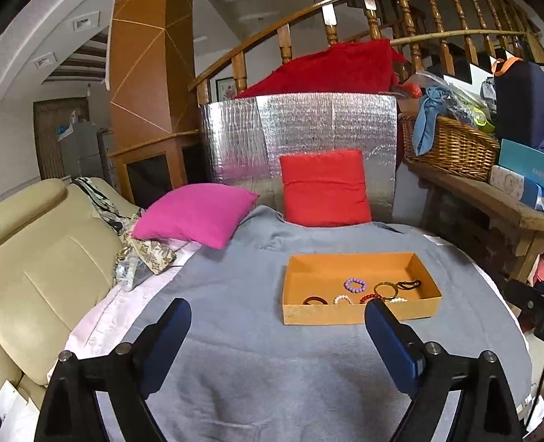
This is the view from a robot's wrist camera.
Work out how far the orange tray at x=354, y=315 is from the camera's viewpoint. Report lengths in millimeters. Around 427 mm
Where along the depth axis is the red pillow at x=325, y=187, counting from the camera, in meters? Around 1.032 m
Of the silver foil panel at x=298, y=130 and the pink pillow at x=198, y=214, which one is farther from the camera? The silver foil panel
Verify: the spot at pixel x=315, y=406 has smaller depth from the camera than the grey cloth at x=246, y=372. Yes
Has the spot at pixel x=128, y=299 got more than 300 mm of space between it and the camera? Yes
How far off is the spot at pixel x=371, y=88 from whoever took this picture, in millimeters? Around 920 mm
